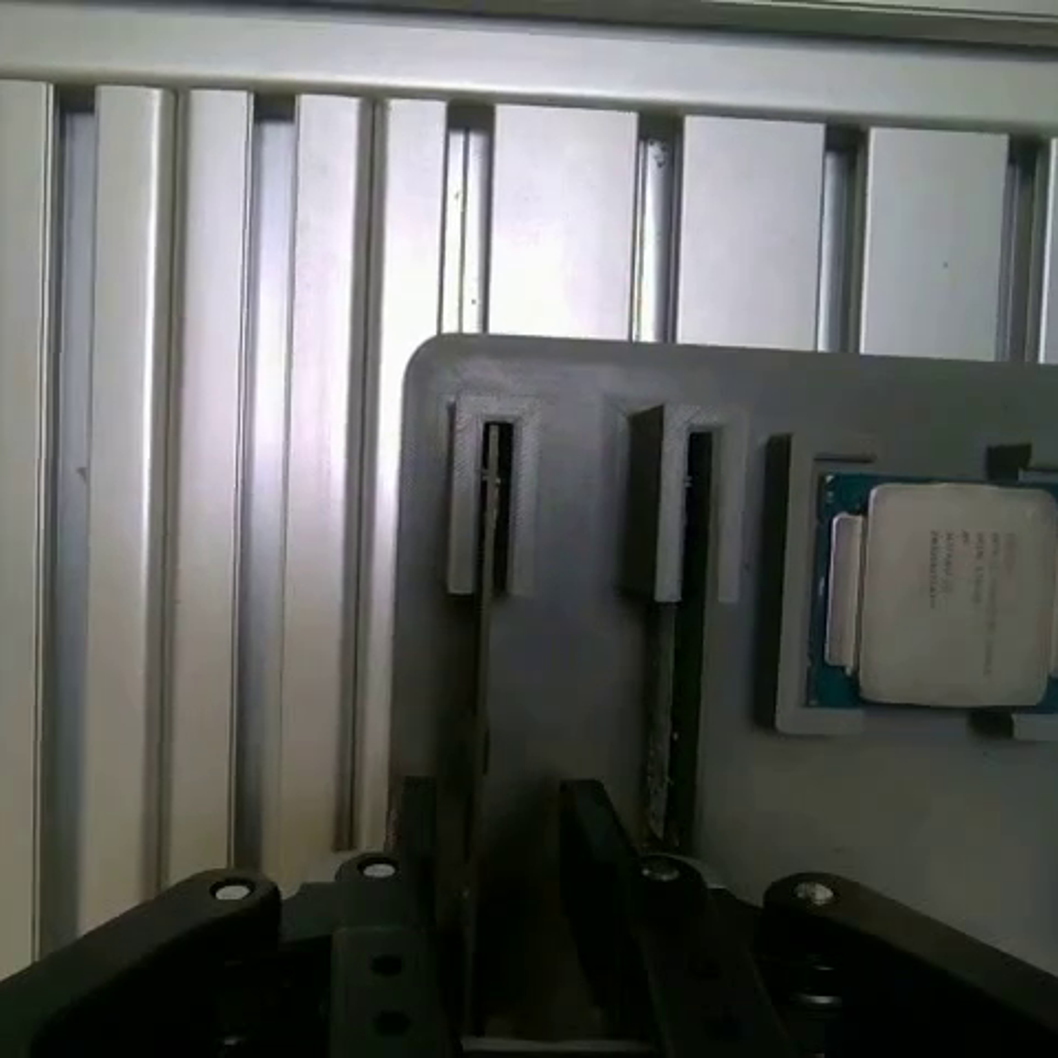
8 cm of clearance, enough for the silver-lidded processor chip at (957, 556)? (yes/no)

yes

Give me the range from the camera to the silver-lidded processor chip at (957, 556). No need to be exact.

around 16 cm

